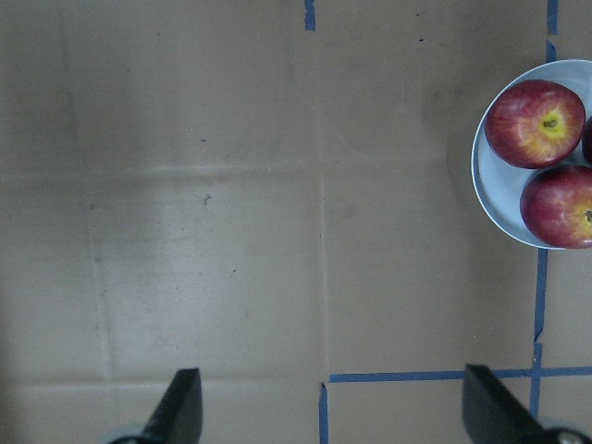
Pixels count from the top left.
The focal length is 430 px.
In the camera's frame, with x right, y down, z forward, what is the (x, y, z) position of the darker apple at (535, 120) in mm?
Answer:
[201, -87, 361]
